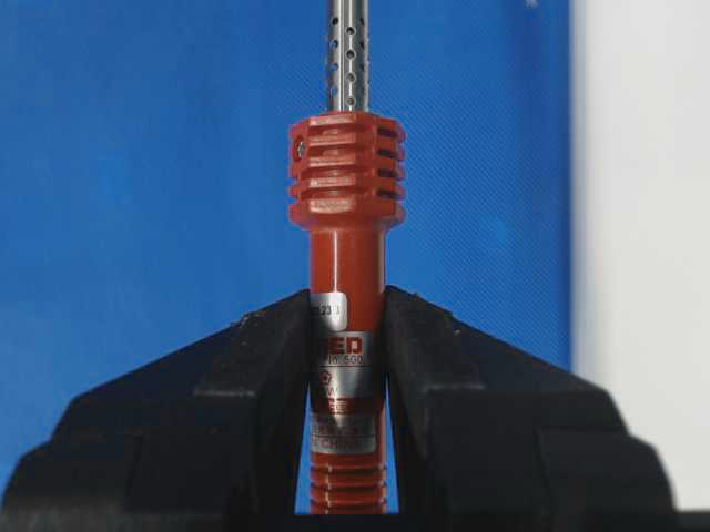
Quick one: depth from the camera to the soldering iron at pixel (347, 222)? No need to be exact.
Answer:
That's 15 cm.
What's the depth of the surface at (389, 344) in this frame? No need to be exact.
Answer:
I'd say 15 cm.
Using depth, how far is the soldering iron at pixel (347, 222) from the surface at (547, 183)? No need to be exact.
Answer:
It comes to 13 cm.
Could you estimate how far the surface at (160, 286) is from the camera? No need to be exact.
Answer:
Around 26 cm.
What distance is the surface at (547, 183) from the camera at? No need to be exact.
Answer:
It's about 26 cm away.
